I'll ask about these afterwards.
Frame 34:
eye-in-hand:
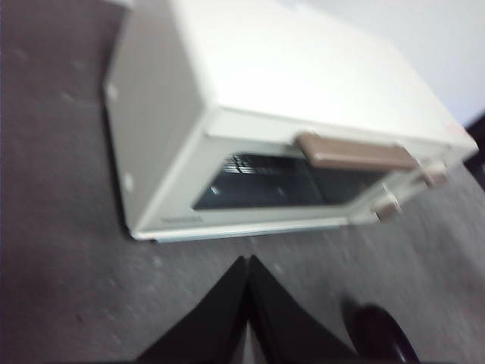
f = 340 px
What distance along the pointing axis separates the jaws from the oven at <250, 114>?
About 12.1 cm

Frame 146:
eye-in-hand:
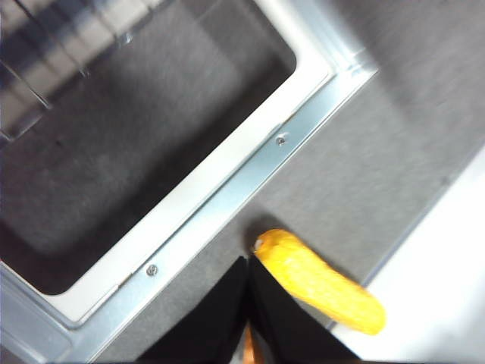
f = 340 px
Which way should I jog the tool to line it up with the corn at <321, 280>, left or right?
Right

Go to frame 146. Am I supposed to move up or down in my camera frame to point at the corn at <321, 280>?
Down

